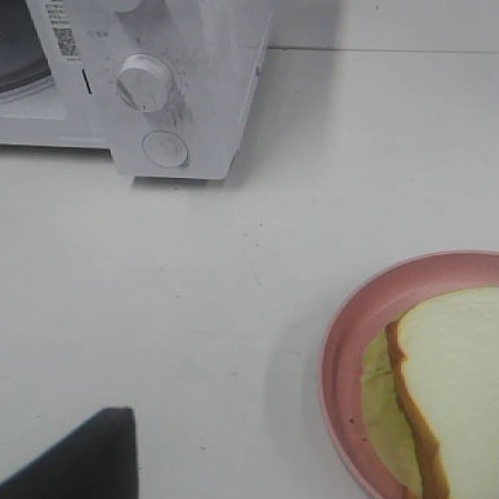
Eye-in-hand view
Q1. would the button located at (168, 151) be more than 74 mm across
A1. No

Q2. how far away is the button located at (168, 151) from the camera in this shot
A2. About 515 mm

